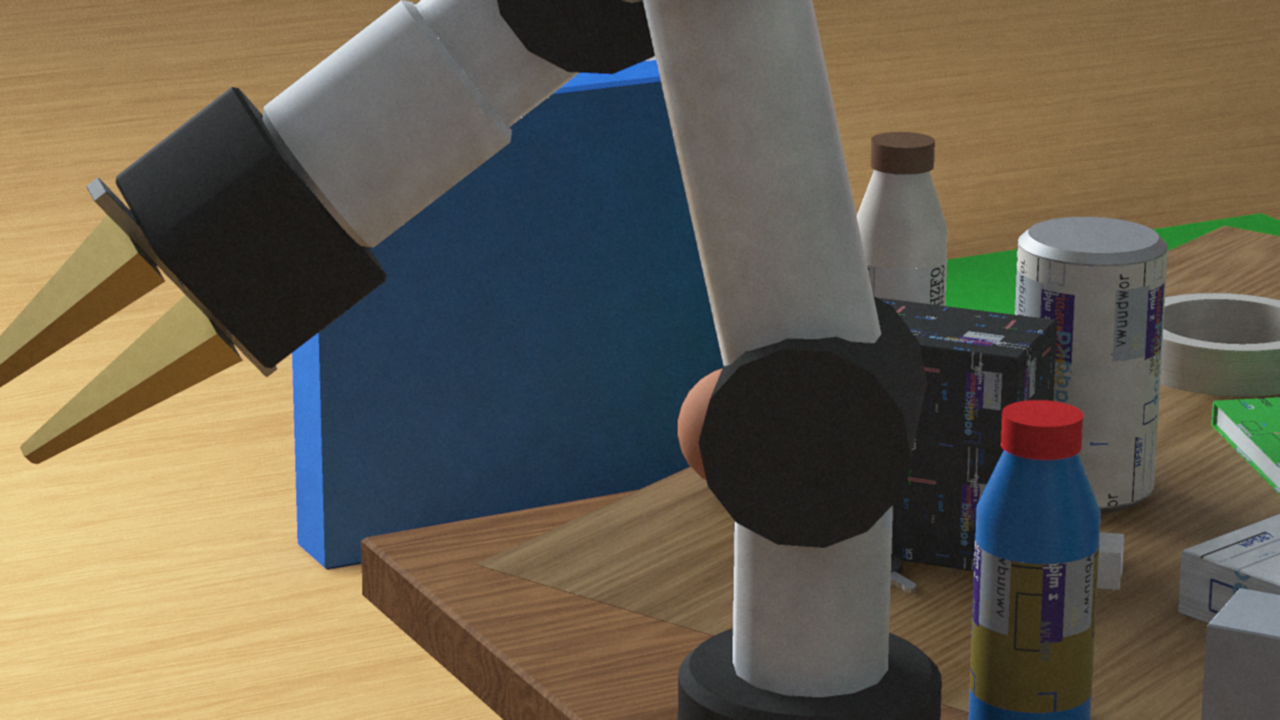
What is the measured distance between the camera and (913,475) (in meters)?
1.43

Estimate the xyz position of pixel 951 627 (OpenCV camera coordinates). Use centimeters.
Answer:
(12.8, 11.0, 137.7)

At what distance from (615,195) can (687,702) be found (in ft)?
6.26

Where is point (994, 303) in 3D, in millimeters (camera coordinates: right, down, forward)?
(329, -52, 3105)

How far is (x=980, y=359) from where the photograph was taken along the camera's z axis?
1.41m

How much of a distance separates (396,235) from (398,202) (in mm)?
1791

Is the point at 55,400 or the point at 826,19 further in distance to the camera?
the point at 826,19

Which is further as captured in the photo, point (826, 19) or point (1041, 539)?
point (826, 19)

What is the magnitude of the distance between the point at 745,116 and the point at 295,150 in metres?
0.18

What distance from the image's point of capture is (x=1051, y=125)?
15.426ft

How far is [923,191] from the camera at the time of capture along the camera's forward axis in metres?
1.57

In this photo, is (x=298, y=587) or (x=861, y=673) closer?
(x=861, y=673)

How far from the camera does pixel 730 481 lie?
1191 mm

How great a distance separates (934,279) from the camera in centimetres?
158.0

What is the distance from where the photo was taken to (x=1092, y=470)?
1.49 meters

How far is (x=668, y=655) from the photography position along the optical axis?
53.12 inches

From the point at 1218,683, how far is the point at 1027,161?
327.4cm
